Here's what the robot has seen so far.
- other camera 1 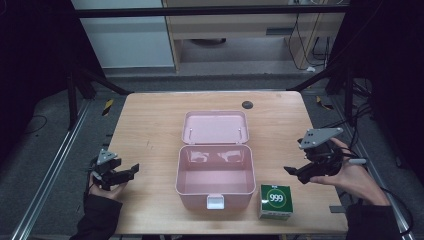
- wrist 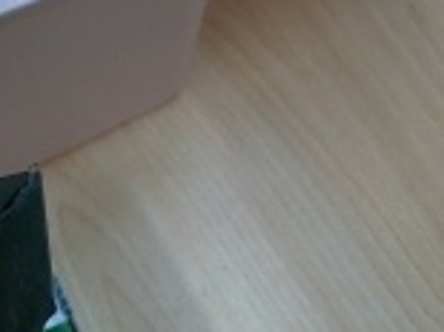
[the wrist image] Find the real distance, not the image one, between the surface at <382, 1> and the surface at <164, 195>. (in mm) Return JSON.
{"result_mm": 170}
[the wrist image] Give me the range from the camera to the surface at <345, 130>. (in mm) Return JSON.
{"result_mm": 316}
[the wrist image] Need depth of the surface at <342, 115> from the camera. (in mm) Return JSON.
{"result_mm": 319}
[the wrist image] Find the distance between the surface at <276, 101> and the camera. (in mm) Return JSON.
{"result_mm": 316}
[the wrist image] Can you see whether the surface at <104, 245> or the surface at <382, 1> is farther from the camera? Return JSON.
{"result": "surface at <382, 1>"}
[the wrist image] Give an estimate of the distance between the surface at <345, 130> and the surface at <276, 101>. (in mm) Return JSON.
{"result_mm": 38}
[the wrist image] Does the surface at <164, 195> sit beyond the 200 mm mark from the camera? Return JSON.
{"result": true}
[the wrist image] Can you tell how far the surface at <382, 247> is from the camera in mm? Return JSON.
{"result_mm": 296}
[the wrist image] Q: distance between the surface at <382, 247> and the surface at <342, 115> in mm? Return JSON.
{"result_mm": 71}
